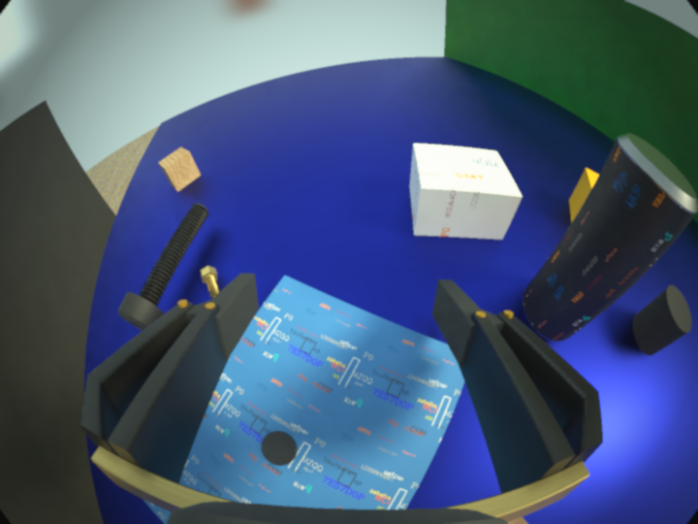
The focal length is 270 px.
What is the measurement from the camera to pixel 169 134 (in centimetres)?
45.4

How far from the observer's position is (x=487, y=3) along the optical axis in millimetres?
432

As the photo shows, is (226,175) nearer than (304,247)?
No

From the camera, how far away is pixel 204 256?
216 millimetres

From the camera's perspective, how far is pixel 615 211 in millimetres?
72

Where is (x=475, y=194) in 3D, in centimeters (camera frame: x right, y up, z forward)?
(8.9, 4.7, 16.8)

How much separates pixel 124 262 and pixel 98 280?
0.048 meters

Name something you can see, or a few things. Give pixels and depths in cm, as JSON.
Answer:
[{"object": "coin", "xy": [279, 448], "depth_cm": 11.3}, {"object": "can", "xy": [611, 239], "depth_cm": 7.7}, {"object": "book", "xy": [332, 404], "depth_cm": 13.0}, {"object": "box", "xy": [460, 192], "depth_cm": 16.9}, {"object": "bolt", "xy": [210, 278], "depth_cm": 18.9}, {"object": "block", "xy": [179, 169], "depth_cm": 27.7}]

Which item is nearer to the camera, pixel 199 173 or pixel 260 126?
pixel 199 173

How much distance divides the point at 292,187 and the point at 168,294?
0.524 ft

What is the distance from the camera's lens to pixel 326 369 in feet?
0.466

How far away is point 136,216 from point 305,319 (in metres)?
0.298

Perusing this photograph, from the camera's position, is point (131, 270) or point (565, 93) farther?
point (565, 93)

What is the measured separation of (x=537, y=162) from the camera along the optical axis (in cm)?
27.2

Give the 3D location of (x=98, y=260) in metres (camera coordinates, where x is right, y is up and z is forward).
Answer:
(-0.714, 0.004, 0.518)

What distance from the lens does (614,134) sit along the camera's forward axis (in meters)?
0.336

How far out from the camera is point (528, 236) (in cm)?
20.0

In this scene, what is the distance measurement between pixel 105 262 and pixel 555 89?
0.957 m
